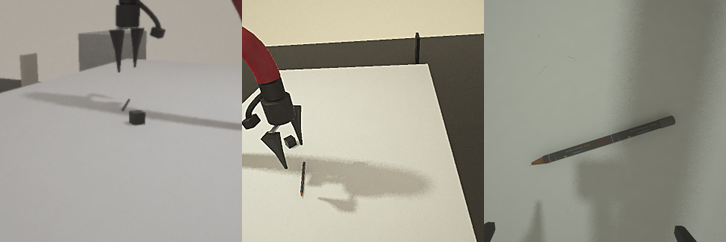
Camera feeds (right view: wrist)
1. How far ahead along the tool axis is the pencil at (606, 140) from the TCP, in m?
~0.09 m.
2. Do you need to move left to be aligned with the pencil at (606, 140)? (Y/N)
N.
